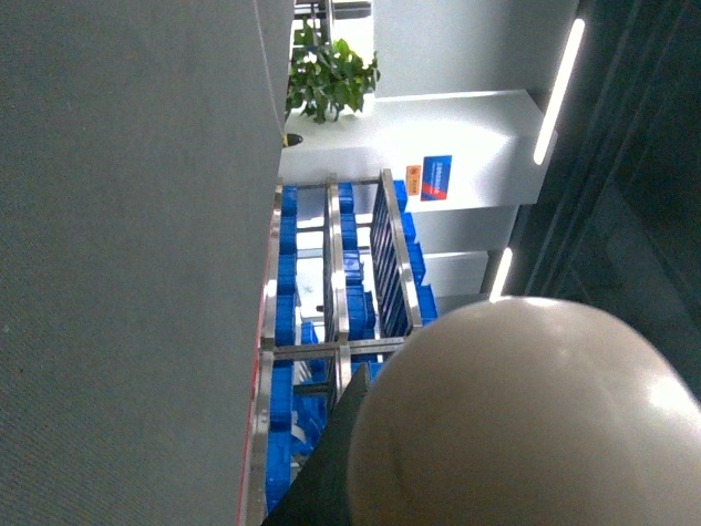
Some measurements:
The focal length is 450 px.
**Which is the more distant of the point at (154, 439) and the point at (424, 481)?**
The point at (154, 439)

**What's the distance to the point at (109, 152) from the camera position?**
12.9 inches

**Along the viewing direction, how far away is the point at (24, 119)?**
9.6 inches

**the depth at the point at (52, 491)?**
9.2 inches

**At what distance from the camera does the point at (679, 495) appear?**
2.4 inches

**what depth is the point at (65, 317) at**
10.2 inches

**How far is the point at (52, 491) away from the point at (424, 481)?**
9.9 inches

